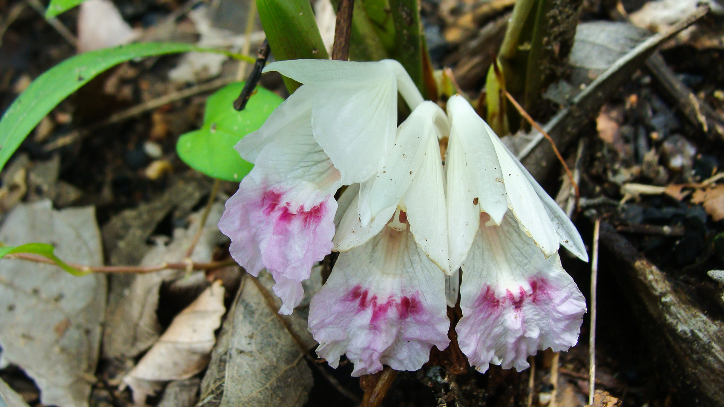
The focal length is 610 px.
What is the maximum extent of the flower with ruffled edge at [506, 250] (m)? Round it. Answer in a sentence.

The estimated length of the flower with ruffled edge at [506, 250] is 0.08 m.

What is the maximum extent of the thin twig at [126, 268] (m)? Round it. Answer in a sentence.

The estimated length of the thin twig at [126, 268] is 0.10 m.

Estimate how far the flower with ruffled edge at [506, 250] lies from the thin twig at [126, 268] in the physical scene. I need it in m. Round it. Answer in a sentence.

The straight-line distance between the thin twig at [126, 268] and the flower with ruffled edge at [506, 250] is 0.16 m.

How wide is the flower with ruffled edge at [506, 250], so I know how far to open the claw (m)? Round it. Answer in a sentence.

In reality, the flower with ruffled edge at [506, 250] is 0.04 m wide.

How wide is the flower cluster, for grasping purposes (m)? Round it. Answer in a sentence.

The flower cluster is approximately 0.12 m in width.

